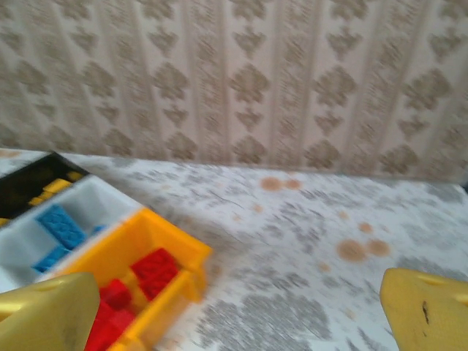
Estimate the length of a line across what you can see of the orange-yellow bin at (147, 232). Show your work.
Real size ≈ 12.9 cm
Edges: (110, 233), (176, 319)
Size in pixels = √((176 − 110)² + (319 − 233)²) = 108 px
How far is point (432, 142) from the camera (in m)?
0.501
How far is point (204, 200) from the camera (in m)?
0.501
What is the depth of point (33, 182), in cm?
48.1
